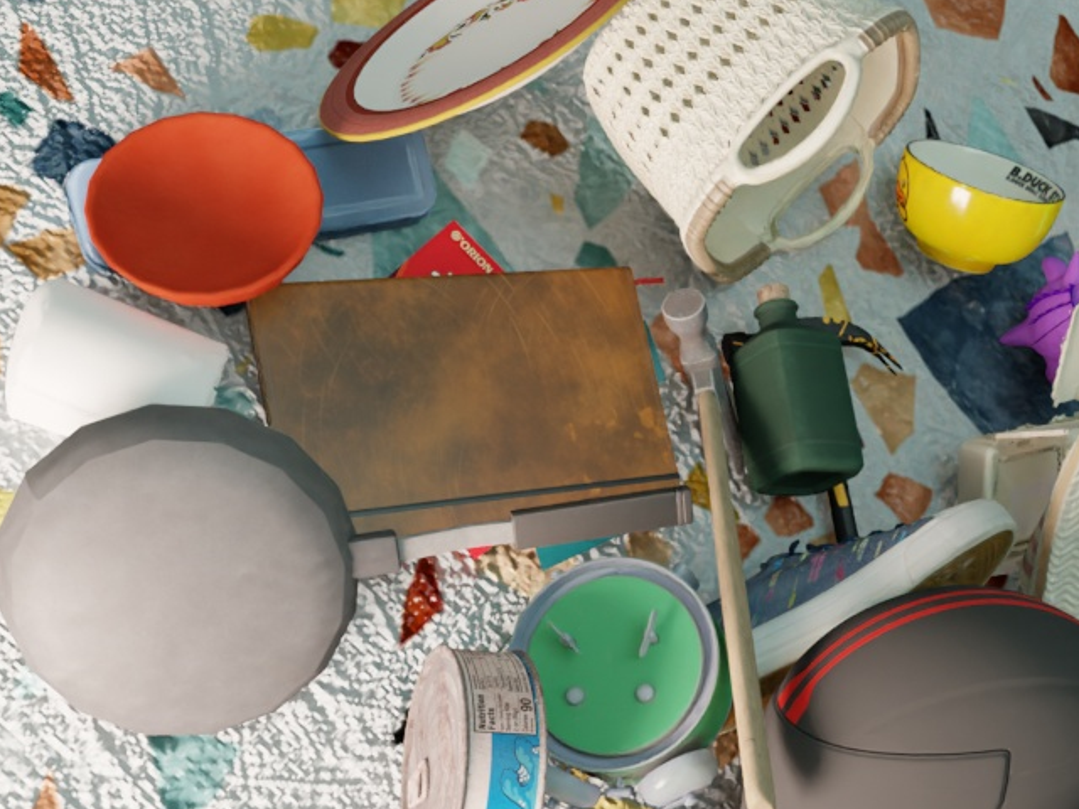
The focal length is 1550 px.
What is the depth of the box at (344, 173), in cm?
90.8
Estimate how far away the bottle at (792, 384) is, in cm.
97.6
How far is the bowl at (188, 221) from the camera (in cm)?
83.9
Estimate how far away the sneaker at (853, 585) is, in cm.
95.4
